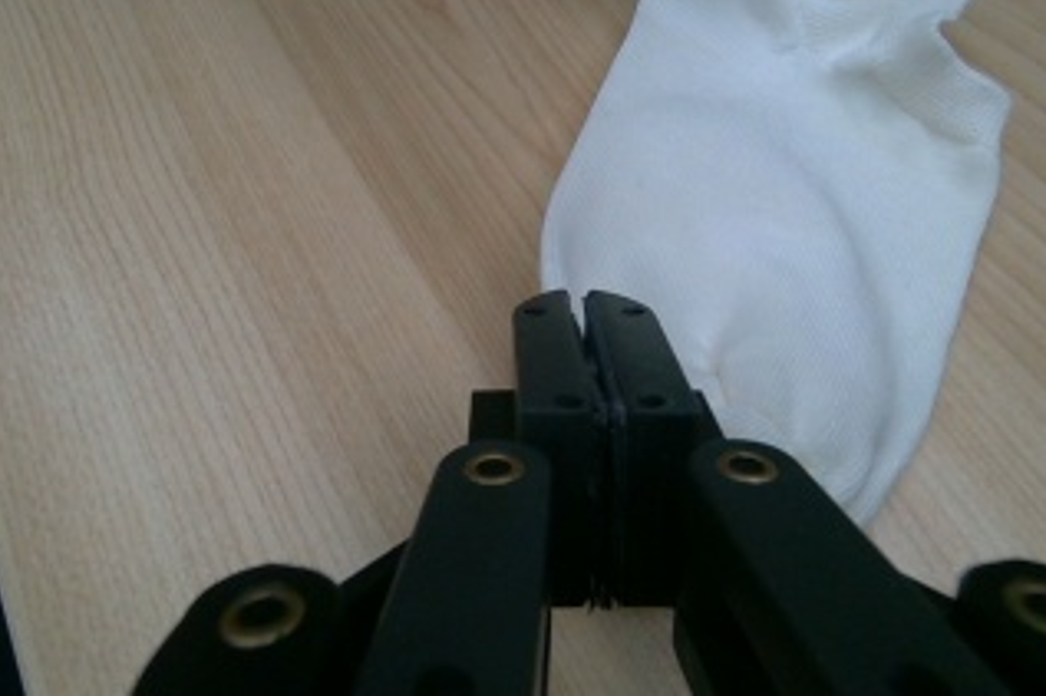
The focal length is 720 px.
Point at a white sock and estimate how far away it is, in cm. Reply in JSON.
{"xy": [770, 202], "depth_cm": 13.1}
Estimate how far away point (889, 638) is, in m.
0.048
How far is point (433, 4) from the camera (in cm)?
17.8
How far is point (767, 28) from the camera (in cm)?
16.8
